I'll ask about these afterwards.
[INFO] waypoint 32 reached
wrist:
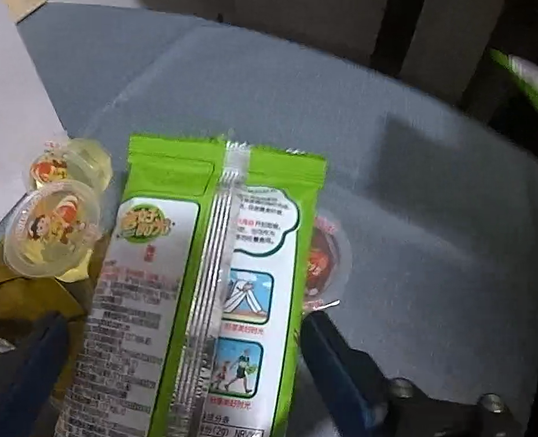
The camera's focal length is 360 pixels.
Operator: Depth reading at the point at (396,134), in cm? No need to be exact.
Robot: 22
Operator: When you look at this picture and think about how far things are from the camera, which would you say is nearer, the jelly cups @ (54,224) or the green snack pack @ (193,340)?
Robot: green snack pack
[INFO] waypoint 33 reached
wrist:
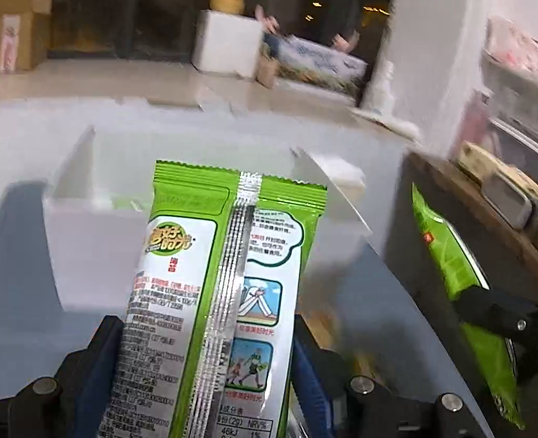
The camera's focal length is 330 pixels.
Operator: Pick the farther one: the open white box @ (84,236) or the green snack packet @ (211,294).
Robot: open white box
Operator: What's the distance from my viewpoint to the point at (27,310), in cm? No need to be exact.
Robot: 24
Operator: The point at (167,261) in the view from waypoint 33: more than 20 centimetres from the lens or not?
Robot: no
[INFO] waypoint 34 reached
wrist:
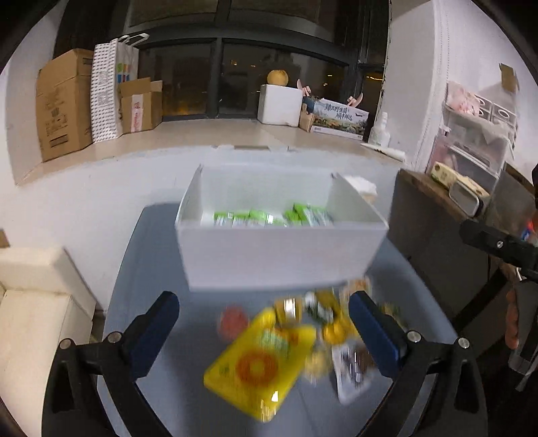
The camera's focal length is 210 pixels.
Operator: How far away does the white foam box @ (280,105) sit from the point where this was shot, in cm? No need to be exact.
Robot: 75
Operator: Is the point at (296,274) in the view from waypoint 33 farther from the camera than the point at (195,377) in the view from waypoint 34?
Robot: no
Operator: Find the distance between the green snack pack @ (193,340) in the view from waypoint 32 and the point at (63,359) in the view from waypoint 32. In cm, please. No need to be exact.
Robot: 4
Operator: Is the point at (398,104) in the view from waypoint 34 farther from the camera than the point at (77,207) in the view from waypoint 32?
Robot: yes
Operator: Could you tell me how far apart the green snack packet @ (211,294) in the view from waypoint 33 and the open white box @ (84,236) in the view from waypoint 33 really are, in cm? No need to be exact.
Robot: 17
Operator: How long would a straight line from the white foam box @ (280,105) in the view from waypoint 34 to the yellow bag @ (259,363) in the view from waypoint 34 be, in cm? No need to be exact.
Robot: 88
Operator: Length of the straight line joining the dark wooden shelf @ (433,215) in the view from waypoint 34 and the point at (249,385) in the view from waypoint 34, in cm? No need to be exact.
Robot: 127
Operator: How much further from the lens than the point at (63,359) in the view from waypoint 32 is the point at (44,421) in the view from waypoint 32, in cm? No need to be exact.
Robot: 2
